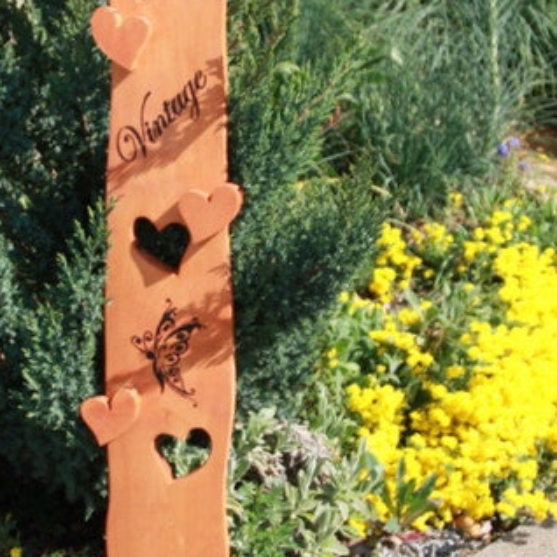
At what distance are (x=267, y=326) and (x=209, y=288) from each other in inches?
11.8

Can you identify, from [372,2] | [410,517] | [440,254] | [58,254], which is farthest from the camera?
[372,2]

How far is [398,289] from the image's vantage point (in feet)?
16.7

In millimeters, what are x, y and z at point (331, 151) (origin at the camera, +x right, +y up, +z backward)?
(186, 444, -5746)

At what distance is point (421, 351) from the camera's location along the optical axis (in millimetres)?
4612

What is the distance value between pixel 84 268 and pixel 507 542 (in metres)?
1.44

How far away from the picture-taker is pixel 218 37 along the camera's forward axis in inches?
128

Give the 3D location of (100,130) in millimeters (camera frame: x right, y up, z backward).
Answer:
(-390, 324, -3589)

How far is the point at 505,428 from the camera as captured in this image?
419cm

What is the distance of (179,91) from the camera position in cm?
330

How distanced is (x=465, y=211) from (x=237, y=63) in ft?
6.70

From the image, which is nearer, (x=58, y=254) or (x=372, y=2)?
(x=58, y=254)

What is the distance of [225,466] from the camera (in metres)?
3.41

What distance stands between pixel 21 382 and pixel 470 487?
1230 millimetres

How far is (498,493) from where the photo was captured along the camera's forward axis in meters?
4.26

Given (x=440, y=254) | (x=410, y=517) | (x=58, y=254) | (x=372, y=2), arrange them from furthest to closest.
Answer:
(x=372, y=2) > (x=440, y=254) > (x=410, y=517) > (x=58, y=254)

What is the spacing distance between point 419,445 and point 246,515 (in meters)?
0.68

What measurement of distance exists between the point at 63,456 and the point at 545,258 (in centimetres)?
194

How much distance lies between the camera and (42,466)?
3.60 metres

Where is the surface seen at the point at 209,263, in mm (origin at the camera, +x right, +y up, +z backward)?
(-141, 30, -3354)

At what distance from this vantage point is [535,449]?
4284 mm

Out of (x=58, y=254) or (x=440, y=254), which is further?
(x=440, y=254)
